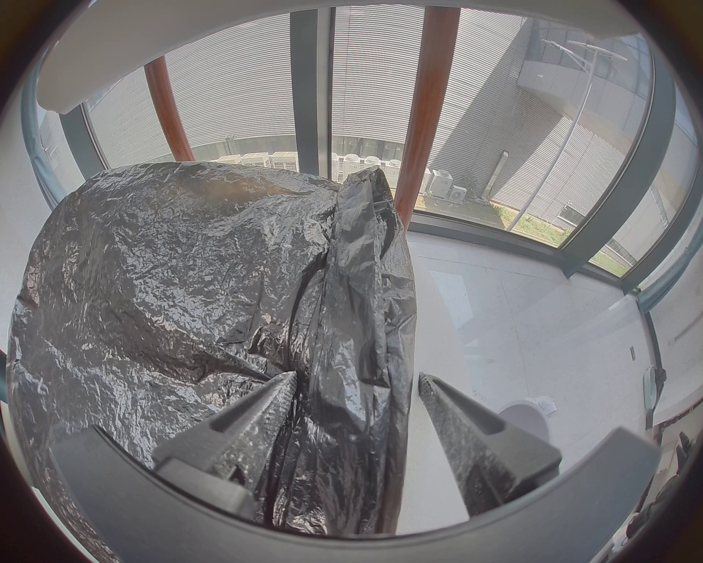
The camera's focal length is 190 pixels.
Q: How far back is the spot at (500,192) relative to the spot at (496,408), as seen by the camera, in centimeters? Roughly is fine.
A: approximately 21 cm
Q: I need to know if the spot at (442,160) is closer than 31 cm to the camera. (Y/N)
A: N
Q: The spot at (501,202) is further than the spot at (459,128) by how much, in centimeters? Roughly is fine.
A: approximately 19 cm
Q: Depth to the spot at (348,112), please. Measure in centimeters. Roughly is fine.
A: approximately 50 cm
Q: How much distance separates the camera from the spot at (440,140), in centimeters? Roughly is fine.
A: approximately 54 cm
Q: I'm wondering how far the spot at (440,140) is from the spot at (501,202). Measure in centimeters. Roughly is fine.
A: approximately 41 cm
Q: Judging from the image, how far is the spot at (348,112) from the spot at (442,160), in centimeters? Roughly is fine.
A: approximately 38 cm
